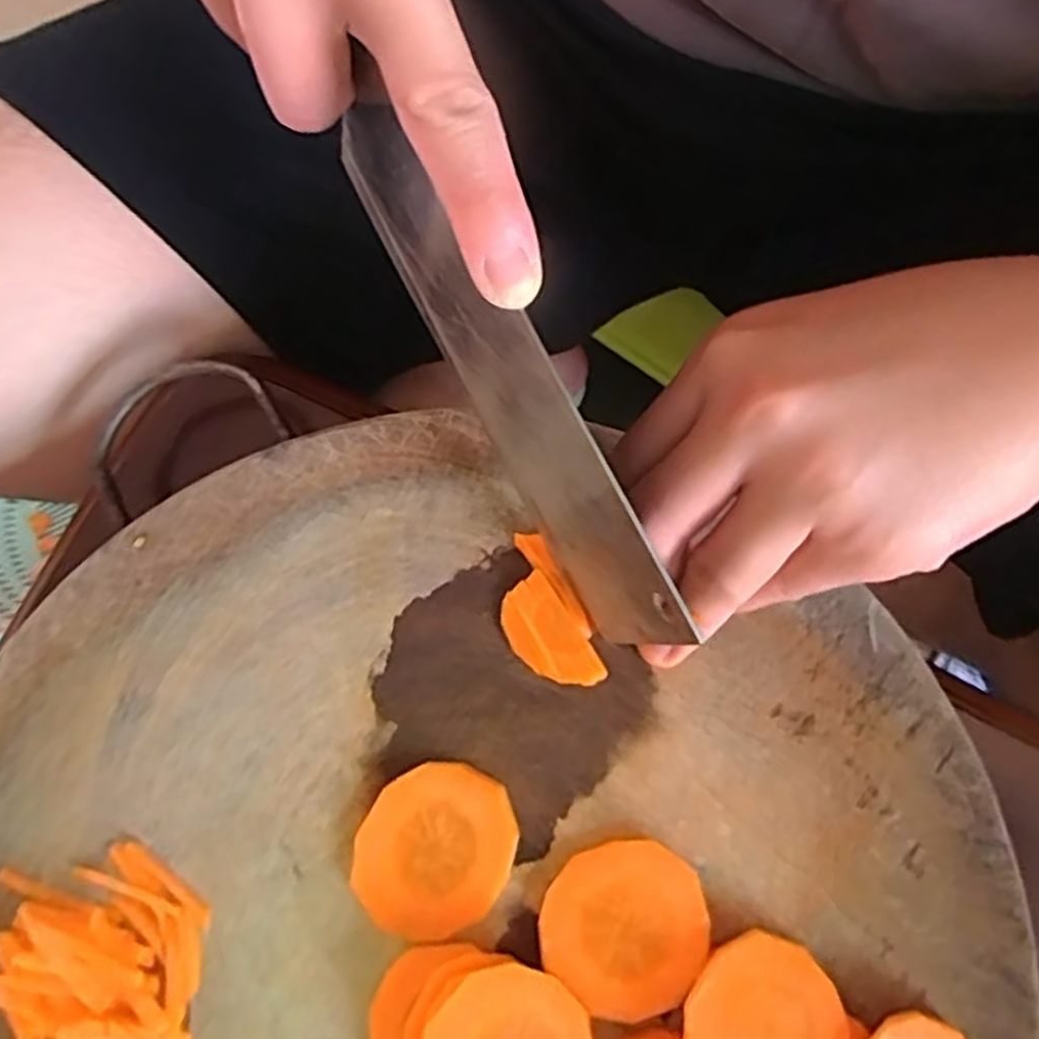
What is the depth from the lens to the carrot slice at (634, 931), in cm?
23.4
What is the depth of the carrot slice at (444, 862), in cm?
24.1
